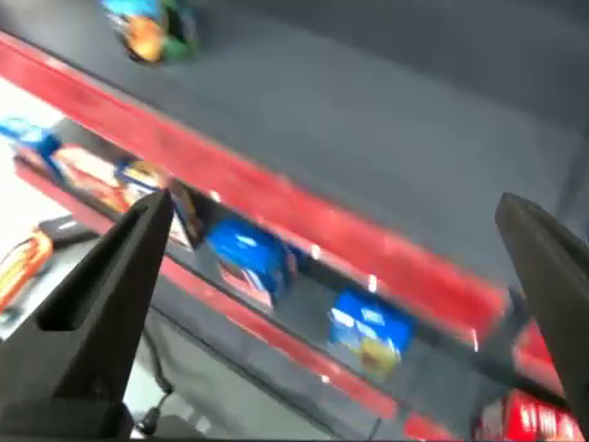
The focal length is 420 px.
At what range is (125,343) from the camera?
0.09 metres

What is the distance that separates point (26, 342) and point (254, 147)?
0.793ft

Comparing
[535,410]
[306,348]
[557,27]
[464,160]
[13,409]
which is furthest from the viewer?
[306,348]

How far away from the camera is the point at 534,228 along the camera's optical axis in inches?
4.05

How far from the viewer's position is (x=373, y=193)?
28.1cm

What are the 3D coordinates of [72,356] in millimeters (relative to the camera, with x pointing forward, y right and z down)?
(72, -37, 23)

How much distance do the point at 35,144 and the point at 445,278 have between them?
28.54 inches

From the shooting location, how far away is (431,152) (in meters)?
0.29

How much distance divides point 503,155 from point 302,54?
0.584ft

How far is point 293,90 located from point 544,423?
431mm

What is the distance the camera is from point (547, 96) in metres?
0.32

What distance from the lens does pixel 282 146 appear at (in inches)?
11.96

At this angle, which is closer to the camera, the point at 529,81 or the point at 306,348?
the point at 529,81

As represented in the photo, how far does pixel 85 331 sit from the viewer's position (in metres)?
0.08

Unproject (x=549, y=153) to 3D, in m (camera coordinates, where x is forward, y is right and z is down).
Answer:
(0.288, 0.180, -0.047)

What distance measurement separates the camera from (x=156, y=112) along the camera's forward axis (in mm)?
323

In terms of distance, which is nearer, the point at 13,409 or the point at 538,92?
the point at 13,409

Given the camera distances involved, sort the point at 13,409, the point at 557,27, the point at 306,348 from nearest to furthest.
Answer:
the point at 13,409
the point at 557,27
the point at 306,348

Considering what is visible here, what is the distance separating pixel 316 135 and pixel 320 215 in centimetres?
6.2

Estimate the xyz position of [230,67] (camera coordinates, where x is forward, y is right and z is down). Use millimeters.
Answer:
(344, -52, -125)

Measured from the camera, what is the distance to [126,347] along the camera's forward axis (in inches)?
3.68

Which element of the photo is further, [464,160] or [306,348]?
[306,348]

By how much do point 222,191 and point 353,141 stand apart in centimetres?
10.5
